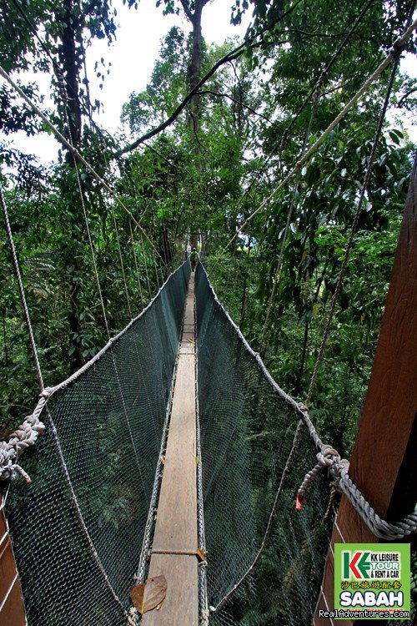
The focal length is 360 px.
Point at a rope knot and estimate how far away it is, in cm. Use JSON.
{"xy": [323, 463], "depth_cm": 96.7}
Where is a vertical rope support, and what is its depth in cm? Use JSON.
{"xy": [353, 230], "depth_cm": 119.0}
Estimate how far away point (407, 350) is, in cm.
76.3
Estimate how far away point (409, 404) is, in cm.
74.9
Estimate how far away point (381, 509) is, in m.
0.783
